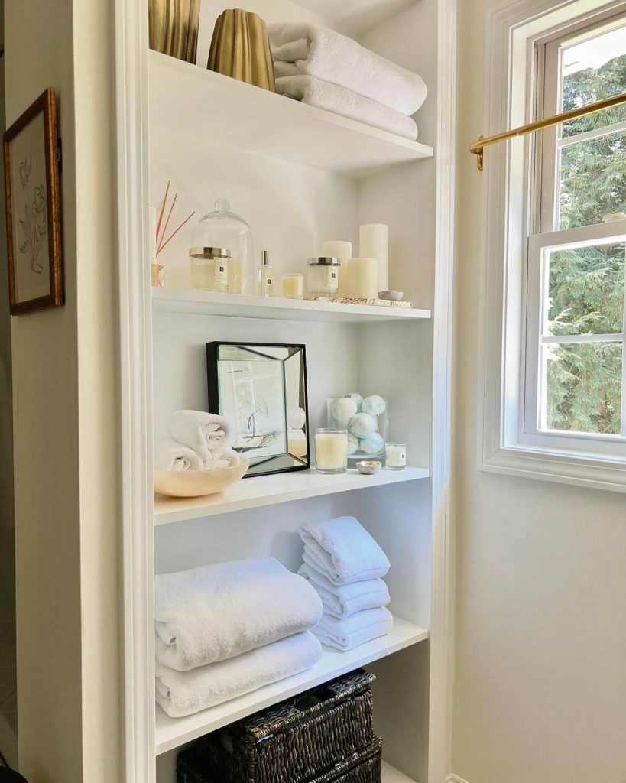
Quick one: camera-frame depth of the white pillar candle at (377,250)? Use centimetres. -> 186.0 cm
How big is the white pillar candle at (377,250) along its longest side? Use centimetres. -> 15.1 cm
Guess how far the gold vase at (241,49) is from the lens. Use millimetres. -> 1572 mm
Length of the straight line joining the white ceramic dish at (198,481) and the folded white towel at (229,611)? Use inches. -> 10.1 in
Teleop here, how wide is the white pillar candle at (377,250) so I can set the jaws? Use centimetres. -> 6.1 cm
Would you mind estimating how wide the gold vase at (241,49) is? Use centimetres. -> 12.5 cm
